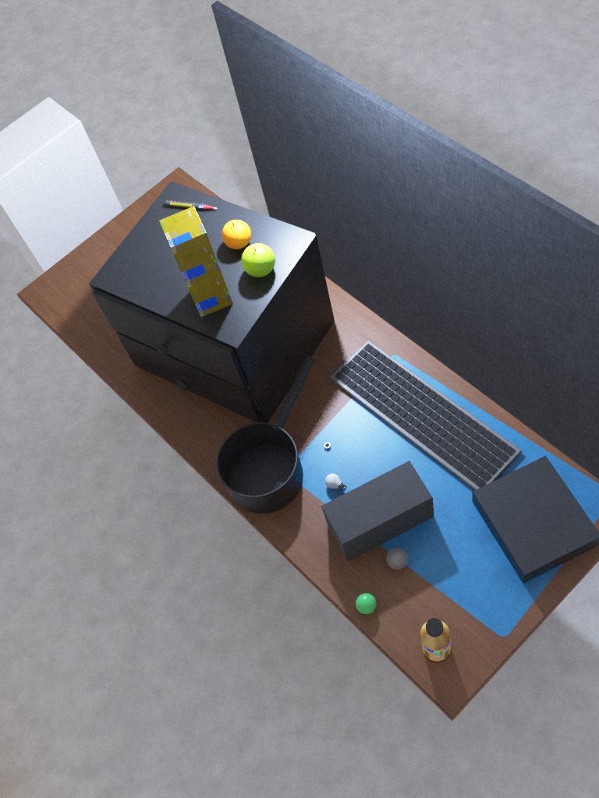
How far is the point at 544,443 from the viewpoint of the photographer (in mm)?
1886

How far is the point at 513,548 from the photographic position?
1.733 metres

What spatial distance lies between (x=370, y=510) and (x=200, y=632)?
1.185 m

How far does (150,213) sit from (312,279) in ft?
1.245

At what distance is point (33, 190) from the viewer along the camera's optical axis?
7.683ft

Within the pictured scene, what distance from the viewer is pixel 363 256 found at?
2559 mm

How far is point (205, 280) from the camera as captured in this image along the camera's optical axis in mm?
1714

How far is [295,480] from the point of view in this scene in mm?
1871

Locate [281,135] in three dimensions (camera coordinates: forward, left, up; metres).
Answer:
(2.419, 0.047, 0.704)

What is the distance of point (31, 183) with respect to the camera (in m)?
2.323

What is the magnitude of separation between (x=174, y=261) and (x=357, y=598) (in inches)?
30.70

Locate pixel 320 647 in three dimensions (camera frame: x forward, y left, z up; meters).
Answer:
(2.672, -0.061, -0.733)

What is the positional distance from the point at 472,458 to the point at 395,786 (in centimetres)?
109.6

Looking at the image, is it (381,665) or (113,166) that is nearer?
(381,665)

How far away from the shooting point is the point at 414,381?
6.522 feet

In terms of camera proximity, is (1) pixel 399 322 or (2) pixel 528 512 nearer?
(2) pixel 528 512

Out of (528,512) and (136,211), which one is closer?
(528,512)
